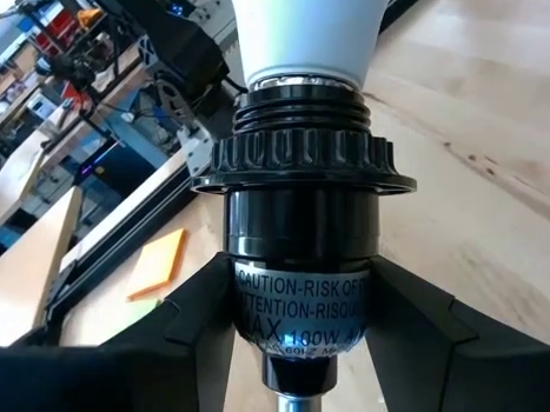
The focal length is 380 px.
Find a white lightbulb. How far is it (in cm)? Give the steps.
Location: (306, 27)
Opposite edges: (239, 38), (376, 38)
Size in the image = 376 − 239 = 137 px
True size ≈ 3.4 cm
Depth = focal length × true size ÷ size in the image = 380 × 3.4 ÷ 137 = 9.4 cm
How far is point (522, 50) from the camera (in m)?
0.320
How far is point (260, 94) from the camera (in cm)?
9.1
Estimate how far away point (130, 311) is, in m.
0.437
